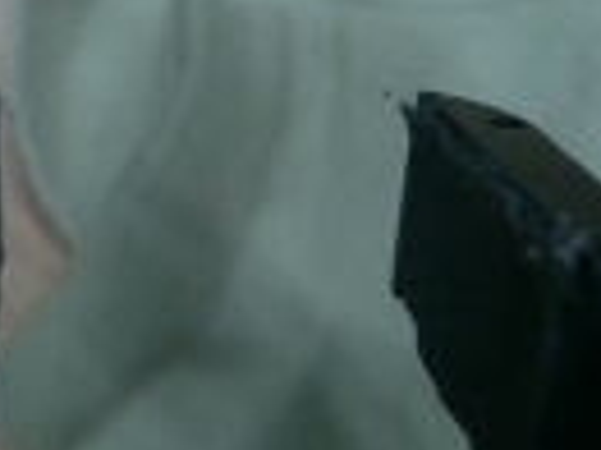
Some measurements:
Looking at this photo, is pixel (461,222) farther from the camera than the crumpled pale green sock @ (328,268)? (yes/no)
No

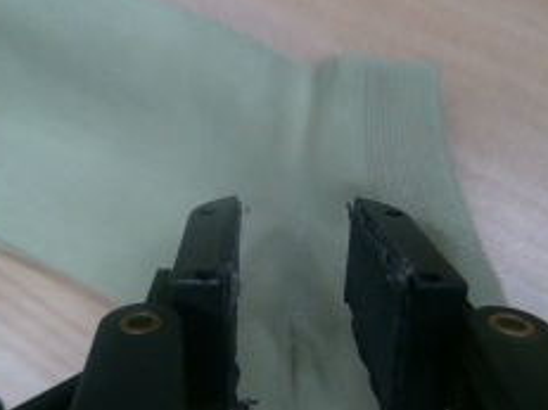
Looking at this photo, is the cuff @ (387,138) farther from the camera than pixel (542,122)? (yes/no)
No

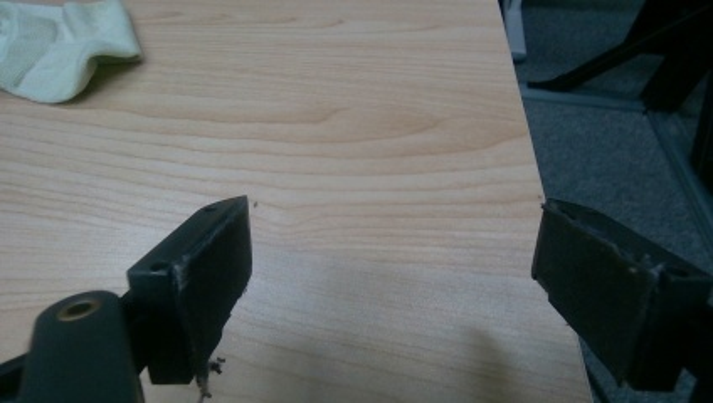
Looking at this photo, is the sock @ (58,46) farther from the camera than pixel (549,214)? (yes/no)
Yes

